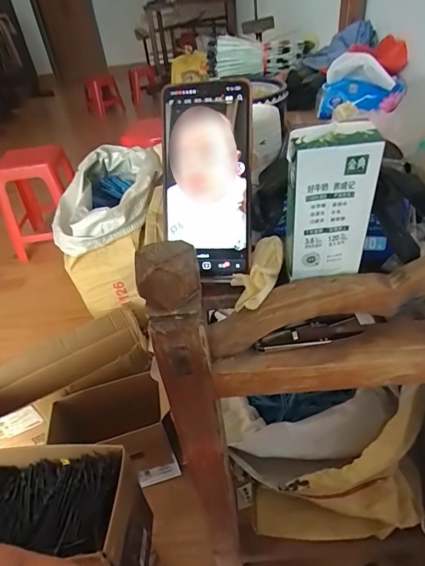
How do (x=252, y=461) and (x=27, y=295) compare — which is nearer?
(x=252, y=461)

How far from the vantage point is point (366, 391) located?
52.2 cm

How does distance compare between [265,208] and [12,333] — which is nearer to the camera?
[265,208]

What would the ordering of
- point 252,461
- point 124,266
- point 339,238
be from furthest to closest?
point 124,266 > point 252,461 > point 339,238

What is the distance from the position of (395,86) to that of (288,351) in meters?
0.559

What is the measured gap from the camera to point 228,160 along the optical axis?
31.4 cm

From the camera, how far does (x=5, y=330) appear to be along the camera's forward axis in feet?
4.825

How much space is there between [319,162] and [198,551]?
0.860 meters

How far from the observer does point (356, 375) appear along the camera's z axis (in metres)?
0.328

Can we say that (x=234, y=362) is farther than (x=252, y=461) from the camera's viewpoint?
No

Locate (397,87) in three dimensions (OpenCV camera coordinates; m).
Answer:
(0.316, -0.335, 0.640)

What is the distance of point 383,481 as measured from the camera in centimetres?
56.2

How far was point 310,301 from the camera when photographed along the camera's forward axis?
0.295 meters

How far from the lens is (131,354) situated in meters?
0.948

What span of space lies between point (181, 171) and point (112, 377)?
2.434 ft

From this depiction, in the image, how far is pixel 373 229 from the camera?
31.9 cm

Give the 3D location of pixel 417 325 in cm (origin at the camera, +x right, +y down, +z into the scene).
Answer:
(18.9, 3.9, 34.5)

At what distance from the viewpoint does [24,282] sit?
1.816 meters

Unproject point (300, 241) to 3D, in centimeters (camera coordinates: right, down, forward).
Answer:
(6.7, -3.2, 28.2)

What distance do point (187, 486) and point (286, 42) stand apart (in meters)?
1.409

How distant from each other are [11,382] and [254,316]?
96.1cm

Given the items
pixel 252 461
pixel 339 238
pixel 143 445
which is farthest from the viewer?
pixel 143 445

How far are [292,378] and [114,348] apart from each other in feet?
2.874
